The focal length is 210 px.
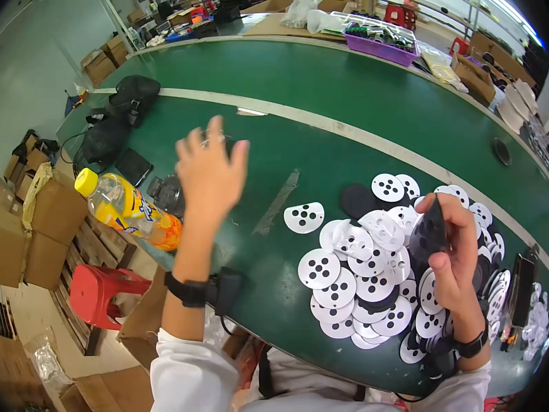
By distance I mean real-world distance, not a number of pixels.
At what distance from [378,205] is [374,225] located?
0.042 metres

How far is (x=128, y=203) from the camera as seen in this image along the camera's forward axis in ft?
0.708

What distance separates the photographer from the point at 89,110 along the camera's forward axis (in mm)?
470

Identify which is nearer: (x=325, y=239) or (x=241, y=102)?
(x=325, y=239)

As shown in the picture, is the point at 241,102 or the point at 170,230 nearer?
the point at 170,230

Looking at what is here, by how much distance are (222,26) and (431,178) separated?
4.246ft

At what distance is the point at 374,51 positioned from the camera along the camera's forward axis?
1.657 feet

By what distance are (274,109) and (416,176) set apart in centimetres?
34.3

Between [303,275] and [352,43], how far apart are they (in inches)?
28.18

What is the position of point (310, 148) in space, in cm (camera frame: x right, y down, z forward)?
(7.2, -11.3, 39.9)

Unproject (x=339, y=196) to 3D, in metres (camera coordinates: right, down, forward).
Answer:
(0.110, -0.016, 0.345)

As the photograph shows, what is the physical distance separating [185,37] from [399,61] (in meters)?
1.062

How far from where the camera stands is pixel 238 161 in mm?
269

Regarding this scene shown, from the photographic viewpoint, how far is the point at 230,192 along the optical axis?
0.816 ft

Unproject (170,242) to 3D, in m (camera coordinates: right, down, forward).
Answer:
(-0.174, 0.062, 0.320)

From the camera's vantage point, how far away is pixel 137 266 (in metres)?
1.109

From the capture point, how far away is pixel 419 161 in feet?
1.162

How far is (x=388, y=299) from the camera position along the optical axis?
0.243 m

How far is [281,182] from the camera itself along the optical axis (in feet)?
1.226

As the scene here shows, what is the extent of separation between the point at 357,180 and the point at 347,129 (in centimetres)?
12.8
